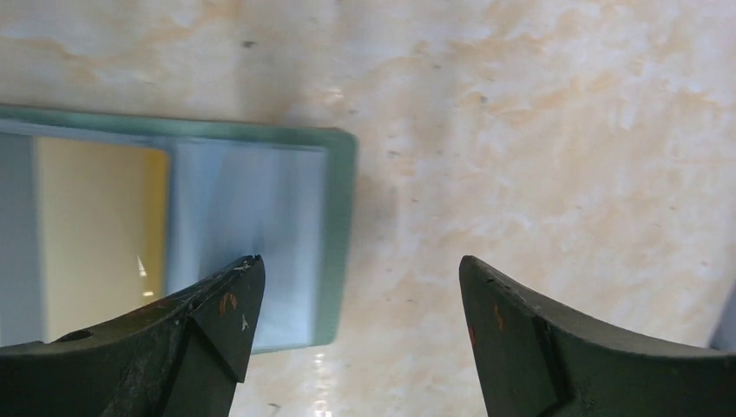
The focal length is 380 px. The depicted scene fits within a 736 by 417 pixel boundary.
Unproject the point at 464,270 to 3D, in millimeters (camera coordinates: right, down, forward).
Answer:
(36, 22, 142)

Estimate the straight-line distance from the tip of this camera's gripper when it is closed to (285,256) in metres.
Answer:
0.038

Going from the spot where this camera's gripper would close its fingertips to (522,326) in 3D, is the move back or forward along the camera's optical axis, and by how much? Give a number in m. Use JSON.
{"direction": "back", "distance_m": 0.060}

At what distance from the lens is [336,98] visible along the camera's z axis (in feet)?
0.500

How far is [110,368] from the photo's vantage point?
60 mm

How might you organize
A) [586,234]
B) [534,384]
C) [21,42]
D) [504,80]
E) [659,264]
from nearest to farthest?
[534,384]
[21,42]
[504,80]
[586,234]
[659,264]

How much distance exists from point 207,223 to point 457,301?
5.61 inches

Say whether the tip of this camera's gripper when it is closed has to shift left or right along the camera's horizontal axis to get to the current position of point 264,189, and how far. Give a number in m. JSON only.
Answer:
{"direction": "left", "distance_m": 0.039}

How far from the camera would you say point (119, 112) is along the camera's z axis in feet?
0.417

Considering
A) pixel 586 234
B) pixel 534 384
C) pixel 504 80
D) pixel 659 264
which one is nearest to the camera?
pixel 534 384

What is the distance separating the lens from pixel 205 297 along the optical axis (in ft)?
0.319

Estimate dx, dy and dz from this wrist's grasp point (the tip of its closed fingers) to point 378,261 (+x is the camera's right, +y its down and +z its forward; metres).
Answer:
(0.009, 0.005, 0.038)

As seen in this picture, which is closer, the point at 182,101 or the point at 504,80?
the point at 182,101

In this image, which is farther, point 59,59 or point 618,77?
point 618,77

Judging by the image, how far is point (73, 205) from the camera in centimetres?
13.1

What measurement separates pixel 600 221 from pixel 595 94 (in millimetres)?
83

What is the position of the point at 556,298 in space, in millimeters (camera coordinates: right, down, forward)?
(127, 59, 251)

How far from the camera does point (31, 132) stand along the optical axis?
120mm

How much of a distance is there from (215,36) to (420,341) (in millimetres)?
182

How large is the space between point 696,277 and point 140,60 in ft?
1.359

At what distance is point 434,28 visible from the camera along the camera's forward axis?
0.158 meters

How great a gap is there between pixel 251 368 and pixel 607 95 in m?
0.238

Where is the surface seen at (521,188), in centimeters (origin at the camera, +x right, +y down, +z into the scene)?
(8.4, -1.2, 20.6)

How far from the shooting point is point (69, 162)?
0.415 ft

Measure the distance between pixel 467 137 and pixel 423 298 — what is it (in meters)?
0.089

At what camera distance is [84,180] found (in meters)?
0.130

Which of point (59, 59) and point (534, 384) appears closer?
point (534, 384)
